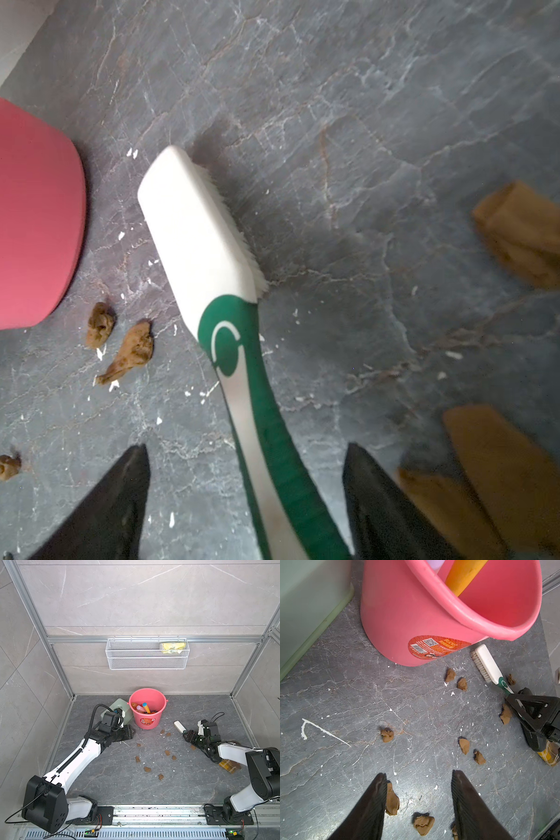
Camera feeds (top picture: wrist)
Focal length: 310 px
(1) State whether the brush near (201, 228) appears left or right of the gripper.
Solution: left
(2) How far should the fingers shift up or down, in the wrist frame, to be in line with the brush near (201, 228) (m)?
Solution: up: 0.05
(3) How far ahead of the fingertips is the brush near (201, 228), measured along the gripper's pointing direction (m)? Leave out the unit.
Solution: 0.06
